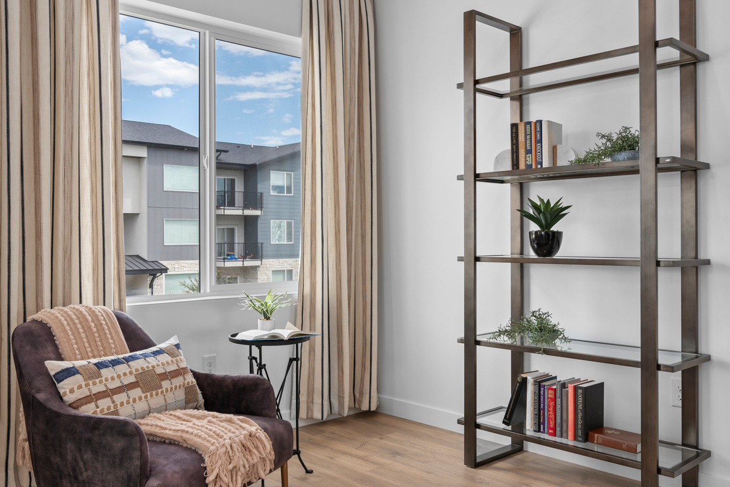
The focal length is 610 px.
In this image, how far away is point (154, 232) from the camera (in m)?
3.17

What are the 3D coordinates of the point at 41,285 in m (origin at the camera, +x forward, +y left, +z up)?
(2.57, 1.39, -0.18)

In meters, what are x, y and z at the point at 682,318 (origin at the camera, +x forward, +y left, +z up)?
(2.68, -1.36, -0.32)

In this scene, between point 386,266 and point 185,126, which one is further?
point 386,266

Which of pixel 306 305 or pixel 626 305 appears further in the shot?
pixel 306 305

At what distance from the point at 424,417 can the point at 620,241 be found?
1.58 metres

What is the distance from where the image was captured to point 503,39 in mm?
3309

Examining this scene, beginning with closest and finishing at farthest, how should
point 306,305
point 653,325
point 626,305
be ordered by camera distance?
point 653,325
point 626,305
point 306,305

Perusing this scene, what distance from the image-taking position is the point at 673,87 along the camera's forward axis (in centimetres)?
271

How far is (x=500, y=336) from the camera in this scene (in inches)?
118

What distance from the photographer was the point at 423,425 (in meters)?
3.68

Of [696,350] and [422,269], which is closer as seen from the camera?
[696,350]

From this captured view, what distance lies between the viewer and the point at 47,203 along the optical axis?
2.58 meters

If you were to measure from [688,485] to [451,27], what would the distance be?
2.60 metres

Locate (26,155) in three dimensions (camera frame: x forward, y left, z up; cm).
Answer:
(254, 144, 37)

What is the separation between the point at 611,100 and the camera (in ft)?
9.51

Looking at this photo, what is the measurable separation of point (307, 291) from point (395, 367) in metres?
0.80

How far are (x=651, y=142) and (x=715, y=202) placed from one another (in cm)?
49

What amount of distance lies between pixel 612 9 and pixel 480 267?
144 centimetres

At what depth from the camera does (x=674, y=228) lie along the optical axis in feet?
8.94

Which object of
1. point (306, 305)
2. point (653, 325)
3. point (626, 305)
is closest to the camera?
point (653, 325)

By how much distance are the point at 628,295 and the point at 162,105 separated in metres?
2.51

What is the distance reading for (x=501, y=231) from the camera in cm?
332
